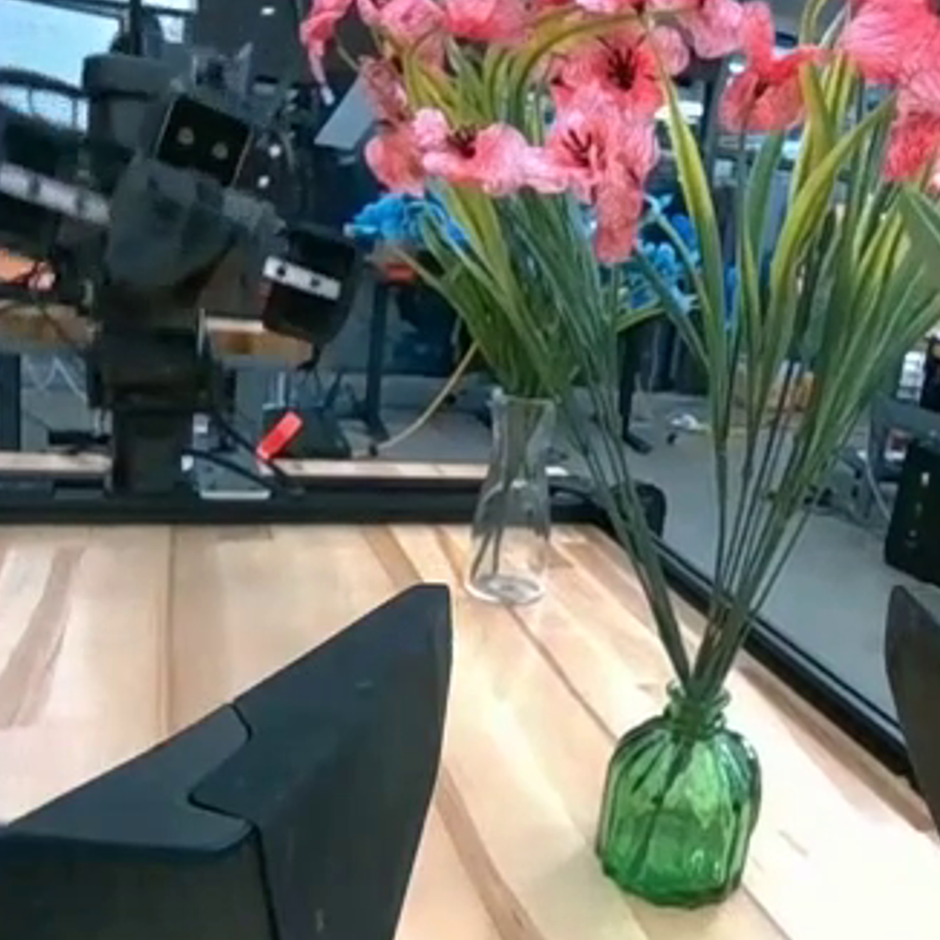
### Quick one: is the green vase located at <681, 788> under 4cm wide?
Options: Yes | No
No

